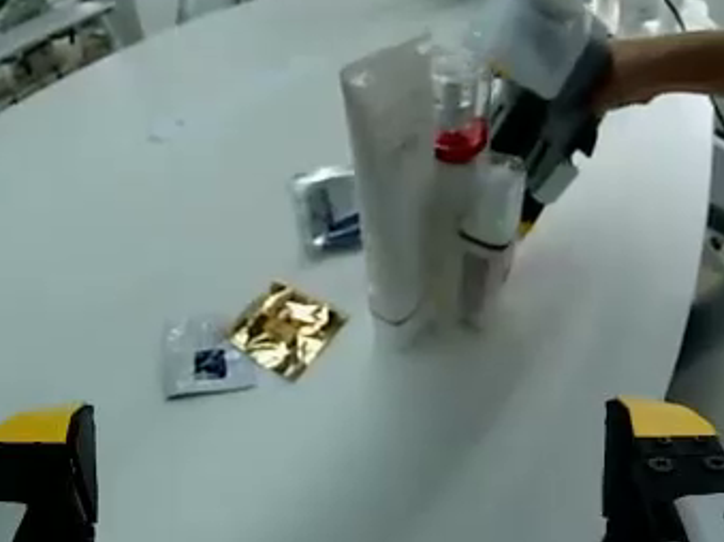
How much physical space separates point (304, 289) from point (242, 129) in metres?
0.278

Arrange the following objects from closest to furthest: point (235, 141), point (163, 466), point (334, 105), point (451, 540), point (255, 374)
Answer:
point (451, 540), point (163, 466), point (255, 374), point (235, 141), point (334, 105)

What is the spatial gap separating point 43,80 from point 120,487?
412.2cm

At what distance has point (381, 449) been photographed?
241mm

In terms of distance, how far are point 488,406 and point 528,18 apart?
0.220 m

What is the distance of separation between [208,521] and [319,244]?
0.224 m

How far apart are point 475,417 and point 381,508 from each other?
76 millimetres

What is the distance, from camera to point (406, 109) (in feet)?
0.592

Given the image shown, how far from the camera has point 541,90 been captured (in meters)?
0.232

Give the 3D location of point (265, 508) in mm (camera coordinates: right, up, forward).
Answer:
(-49, -131, 219)

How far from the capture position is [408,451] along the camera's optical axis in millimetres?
239

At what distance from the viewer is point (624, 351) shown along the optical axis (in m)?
0.266

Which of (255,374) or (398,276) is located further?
(255,374)

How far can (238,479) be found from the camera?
0.756 feet

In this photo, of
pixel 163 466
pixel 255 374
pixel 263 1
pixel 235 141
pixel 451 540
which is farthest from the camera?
pixel 263 1

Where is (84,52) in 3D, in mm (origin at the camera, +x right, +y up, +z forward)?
(-2194, 1676, 2767)

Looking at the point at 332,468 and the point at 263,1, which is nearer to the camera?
the point at 332,468

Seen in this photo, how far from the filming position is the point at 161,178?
17.68 inches

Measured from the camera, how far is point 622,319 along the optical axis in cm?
28.3

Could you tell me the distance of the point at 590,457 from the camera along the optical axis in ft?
0.726

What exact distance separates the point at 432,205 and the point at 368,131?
68 mm

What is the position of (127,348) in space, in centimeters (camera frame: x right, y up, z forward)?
(-16.9, -6.1, 29.6)

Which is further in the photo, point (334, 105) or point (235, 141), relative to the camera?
point (334, 105)
